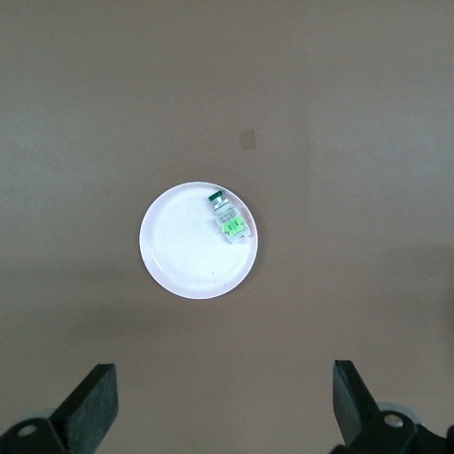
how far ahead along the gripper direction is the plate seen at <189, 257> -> Approx. 42.8cm.
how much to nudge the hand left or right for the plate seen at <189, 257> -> I'd say 8.9cm to the left.
